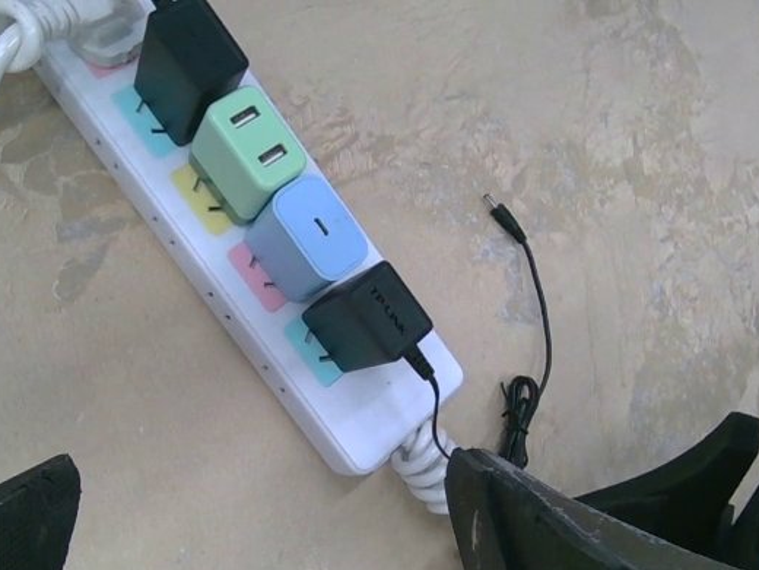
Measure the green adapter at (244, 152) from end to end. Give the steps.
Physical size ≈ 4.0 cm
Opposite edges: (210, 107), (274, 192)
Size in pixels = √((274 - 210)² + (192 - 107)²) = 106 px
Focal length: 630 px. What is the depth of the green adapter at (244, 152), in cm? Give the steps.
Distance from the camera = focal length · physical size / size in pixels = 630 · 4.0 / 106 = 23.8 cm
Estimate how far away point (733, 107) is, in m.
0.462
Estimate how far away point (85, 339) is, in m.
0.282
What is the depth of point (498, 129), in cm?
38.1
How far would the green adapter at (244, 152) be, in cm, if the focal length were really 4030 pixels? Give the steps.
Distance from the camera = focal length · physical size / size in pixels = 4030 · 4.0 / 106 = 152.1 cm
